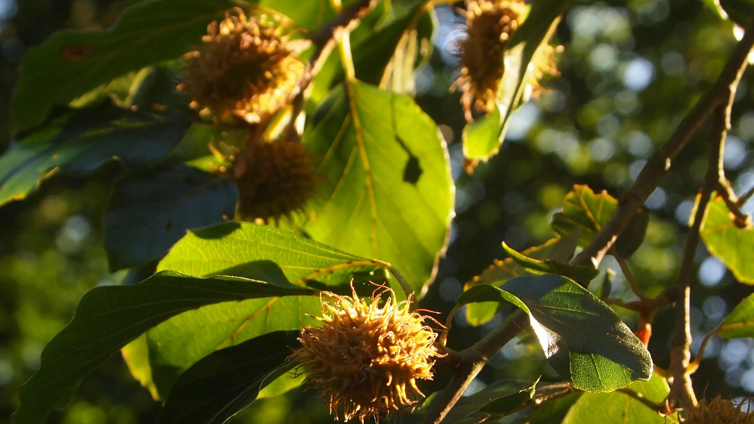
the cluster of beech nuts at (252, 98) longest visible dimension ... 1.9in
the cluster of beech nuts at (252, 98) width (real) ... 0.9in
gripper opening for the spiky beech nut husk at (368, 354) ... 1.0in
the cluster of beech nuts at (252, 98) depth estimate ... 11.4in
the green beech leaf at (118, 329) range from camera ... 9.0in
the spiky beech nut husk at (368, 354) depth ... 8.7in
